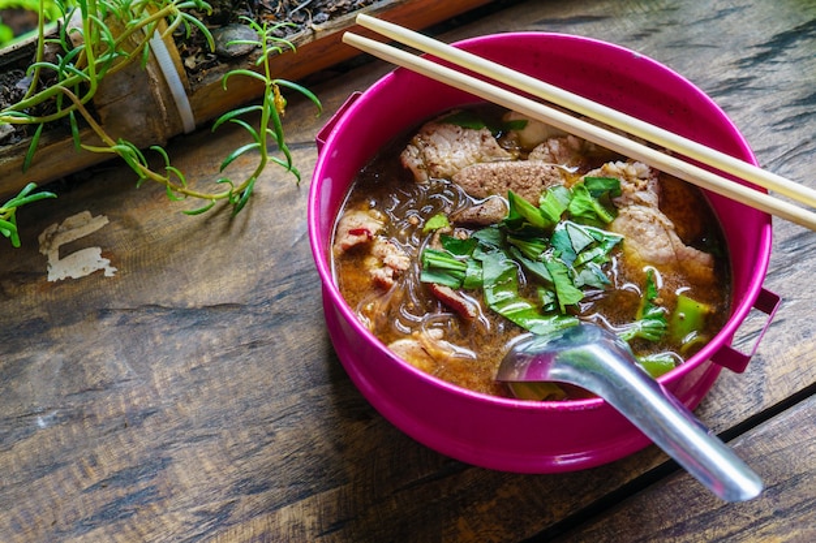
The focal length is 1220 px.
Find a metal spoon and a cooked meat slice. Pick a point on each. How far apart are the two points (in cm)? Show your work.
Metal spoon: pixel (632, 399), depth ≈ 38.3 cm
Cooked meat slice: pixel (509, 179), depth ≈ 47.4 cm
Gap across the image ≈ 8.2 cm
Depth gap = 47.4 - 38.3 = 9.1 cm
Straight-line distance = √(gap across the image² + depth gap²) = √(8.2² + 9.1²) = 12.2 cm
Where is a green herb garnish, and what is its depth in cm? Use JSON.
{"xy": [528, 253], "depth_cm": 46.0}
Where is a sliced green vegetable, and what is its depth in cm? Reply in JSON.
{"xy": [648, 315], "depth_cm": 44.8}
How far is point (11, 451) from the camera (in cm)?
46.6
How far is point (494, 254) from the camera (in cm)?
46.1
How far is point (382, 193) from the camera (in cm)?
48.3
